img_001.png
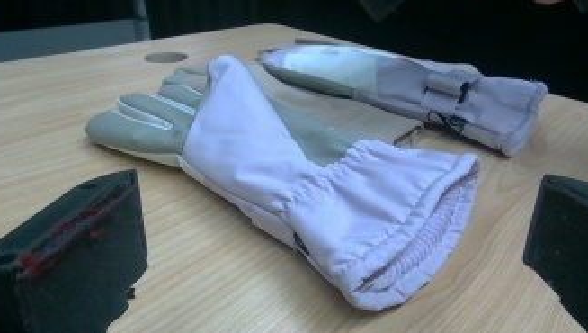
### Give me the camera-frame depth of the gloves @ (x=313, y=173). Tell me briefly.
About 19.0cm.

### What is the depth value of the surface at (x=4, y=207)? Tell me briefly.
It's roughly 21.0cm from the lens.

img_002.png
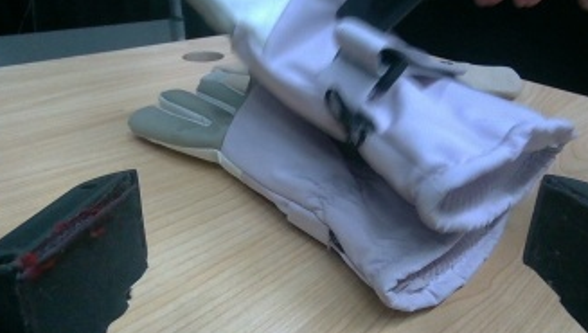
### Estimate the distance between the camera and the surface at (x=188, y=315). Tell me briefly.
It's 15.6cm away.

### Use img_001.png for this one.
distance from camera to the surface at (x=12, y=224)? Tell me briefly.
Roughly 19.9cm from the viewpoint.

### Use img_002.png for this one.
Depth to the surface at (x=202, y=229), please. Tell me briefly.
About 20.2cm.

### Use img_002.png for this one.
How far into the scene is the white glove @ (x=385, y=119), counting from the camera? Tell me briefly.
15.2cm.

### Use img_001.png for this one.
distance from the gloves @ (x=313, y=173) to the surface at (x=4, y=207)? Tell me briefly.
About 16.8cm, straight-line.

